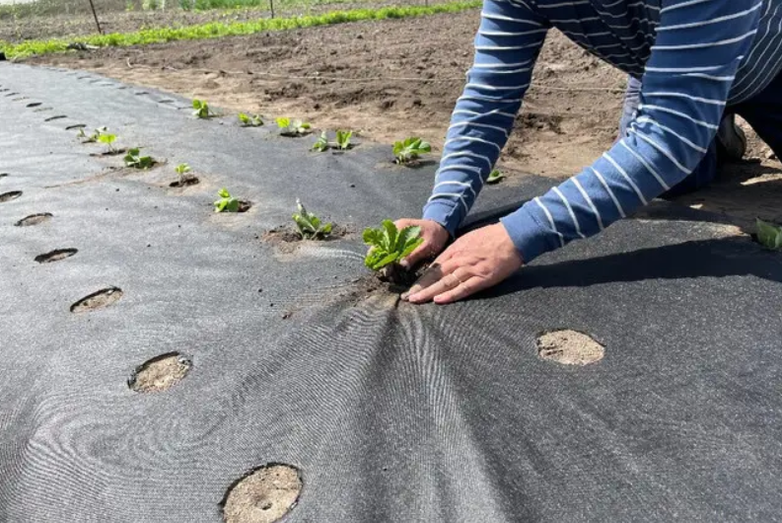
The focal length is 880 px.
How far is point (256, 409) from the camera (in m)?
1.215
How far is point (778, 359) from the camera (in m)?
1.188
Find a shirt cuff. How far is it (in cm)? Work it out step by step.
Pixel: (530, 233)
Opposite edges: (511, 213), (547, 252)
Size in the image = sqrt((547 - 511)^2 + (252 - 213)^2) = 53 px
Real size ≈ 8.0 cm
Distance = focal length * real size / size in the image = 880 * 8.0 / 53 = 132.8 cm
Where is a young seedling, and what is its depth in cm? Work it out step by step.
Pixel: (391, 249)
Opposite edges: (381, 277), (405, 227)
Size in the image = sqrt((405 - 381)^2 + (277 - 227)^2) = 55 px
Real size ≈ 9.0 cm
Distance = focal length * real size / size in the image = 880 * 9.0 / 55 = 144.0 cm
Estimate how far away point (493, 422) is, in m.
1.140
